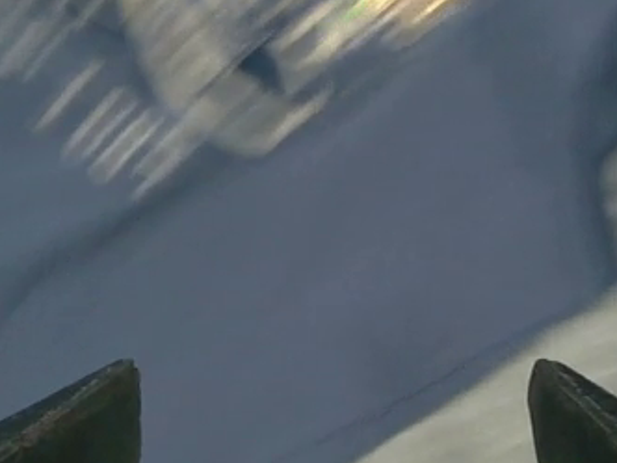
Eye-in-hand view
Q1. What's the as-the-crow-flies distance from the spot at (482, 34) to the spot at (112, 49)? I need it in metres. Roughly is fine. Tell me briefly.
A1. Best guess: 0.16 m.

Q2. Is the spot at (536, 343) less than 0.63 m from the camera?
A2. yes

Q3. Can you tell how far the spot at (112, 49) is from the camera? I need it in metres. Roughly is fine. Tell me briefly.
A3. I'd estimate 0.30 m.

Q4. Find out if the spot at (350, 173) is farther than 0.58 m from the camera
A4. no

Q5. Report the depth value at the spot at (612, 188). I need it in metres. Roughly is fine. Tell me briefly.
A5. Its depth is about 0.33 m.

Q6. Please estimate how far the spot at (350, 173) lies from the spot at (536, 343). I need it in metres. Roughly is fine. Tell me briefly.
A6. Best guess: 0.11 m.

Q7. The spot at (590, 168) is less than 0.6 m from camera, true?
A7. yes

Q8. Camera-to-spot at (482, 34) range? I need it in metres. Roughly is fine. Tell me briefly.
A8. Close to 0.32 m.

